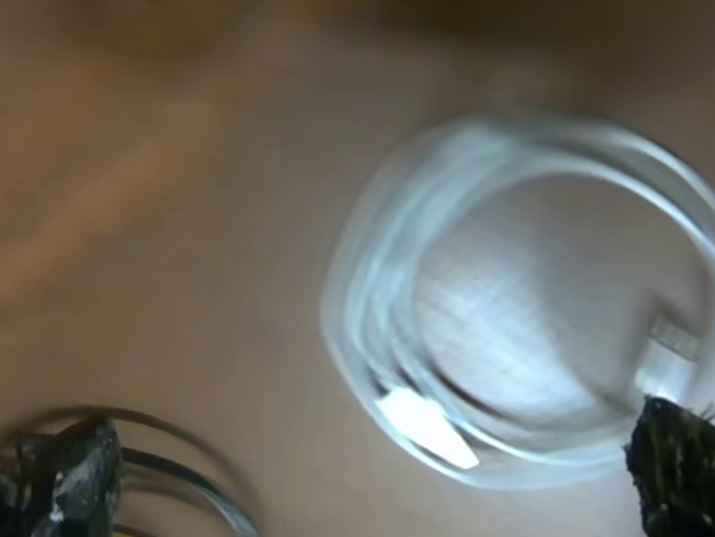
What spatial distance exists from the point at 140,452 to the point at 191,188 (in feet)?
0.347

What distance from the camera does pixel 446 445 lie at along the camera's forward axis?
0.187 m

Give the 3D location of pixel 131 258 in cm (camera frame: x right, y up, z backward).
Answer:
(-7.0, 0.3, -17.5)

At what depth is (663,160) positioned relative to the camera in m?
0.141

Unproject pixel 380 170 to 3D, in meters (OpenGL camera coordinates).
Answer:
(0.006, 0.026, -0.153)

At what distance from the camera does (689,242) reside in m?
0.148

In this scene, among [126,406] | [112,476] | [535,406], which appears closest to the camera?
[112,476]

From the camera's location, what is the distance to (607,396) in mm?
171

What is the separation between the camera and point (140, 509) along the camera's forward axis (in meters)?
0.221

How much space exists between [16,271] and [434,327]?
0.445 ft

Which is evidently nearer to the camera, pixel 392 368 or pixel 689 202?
pixel 689 202

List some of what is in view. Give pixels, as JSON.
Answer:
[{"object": "white cable", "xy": [409, 420]}]

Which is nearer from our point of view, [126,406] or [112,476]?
[112,476]

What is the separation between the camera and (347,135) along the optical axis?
0.493 ft

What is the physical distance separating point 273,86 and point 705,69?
10.6cm

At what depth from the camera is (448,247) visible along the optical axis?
0.159 m

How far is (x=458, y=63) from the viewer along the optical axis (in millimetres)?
139

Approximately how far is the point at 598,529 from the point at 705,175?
0.123m
